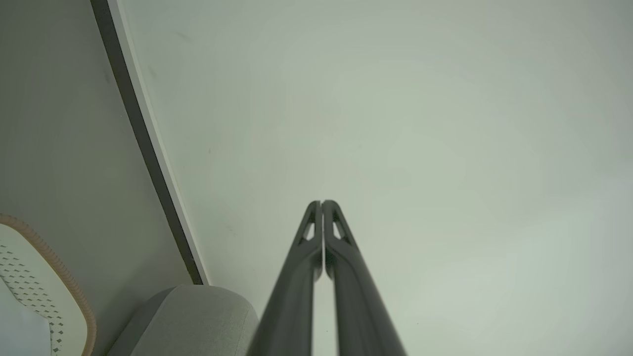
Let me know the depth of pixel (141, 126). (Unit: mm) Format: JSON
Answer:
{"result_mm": 621}
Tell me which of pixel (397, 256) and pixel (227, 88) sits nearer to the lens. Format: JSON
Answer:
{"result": "pixel (227, 88)"}
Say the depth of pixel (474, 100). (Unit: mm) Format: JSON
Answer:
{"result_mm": 567}
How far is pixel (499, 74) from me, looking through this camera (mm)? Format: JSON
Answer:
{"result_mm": 537}
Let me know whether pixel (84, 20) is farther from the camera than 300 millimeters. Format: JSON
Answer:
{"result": true}
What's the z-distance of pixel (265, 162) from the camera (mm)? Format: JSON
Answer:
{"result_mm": 671}
